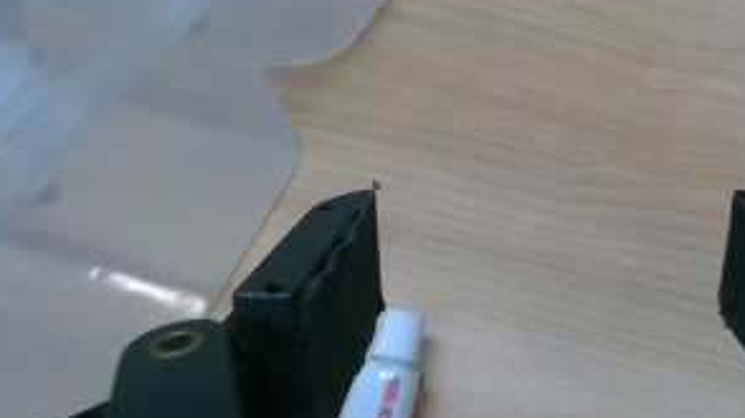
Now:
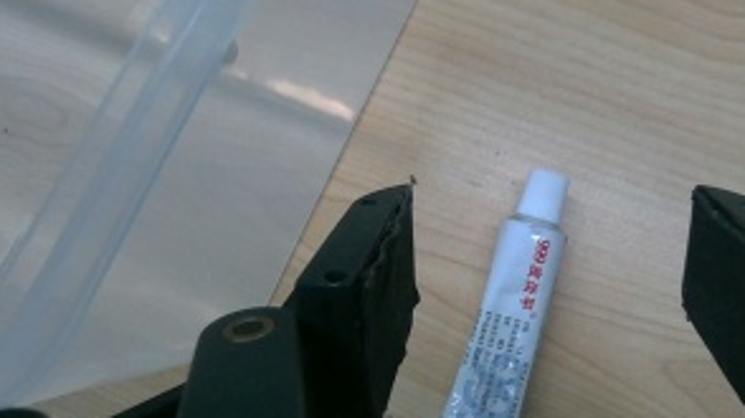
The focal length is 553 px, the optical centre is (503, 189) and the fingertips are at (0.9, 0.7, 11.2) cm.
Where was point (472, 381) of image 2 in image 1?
out of view
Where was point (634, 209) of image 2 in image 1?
[499, 346]
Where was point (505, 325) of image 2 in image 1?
out of view
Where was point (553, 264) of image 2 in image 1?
[406, 404]
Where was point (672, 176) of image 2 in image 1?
[535, 310]
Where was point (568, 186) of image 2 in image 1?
[426, 324]
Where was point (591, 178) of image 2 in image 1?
[454, 319]
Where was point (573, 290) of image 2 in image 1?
out of view
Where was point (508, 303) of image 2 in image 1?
out of view
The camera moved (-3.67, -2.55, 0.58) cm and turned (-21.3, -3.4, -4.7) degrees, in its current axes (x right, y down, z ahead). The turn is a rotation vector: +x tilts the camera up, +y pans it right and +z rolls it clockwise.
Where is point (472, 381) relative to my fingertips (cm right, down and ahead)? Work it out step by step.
Same point in image 1: out of view, so can't triangulate
Estimated depth ≈ 16.7 cm
Right of the camera = (x − centre x) × depth ÷ focal length = (472 − 503) × 16.7 ÷ 553 = -0.9 cm
Down from the camera = (y − centre y) × depth ÷ focal length = (381 − 189) × 16.7 ÷ 553 = 5.8 cm
Offset = (right, down, depth) − fingertips = (-0.9, 5.8, 16.7) − (0.9, 0.7, 11.2) = (-1.8, 5.1, 5.5) cm
If I closed now, would that point be between the fingertips? no
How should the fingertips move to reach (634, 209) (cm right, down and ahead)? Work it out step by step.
Same point in image 1: (499, 346)
Lens distortion: small
Corrected for the turn = (499, 346) rotated by (21.3, 3.4, 4.7) degrees = (528, 137)
Shift in x = 528 − 634 = -106 px
Pixels from centre = 528 − 503 = 25 px
Depth = (focal length × move right − pixels from centre × move ahead) ÷ shift = (553 × (-3.67) − 25 × 0.58) ÷ (-106) = (-2029.51 − 14.5) ÷ (-106) = -2044.01 ÷ (-106) = 19.3 cm
Right of the camera = (x − centre x) × depth ÷ focal length = (634 − 503) × 19.3 ÷ 553 = 4.6 cm
Down from the camera = (y − centre y) × depth ÷ focal length = (209 − 189) × 19.3 ÷ 553 = 0.7 cm
Offset = (right, down, depth) − fingertips = (4.6, 0.7, 19.3) − (0.9, 0.7, 11.2) = (3.7, 0.0, 8.1) cm
If I closed now, would that point be between the fingertips? no
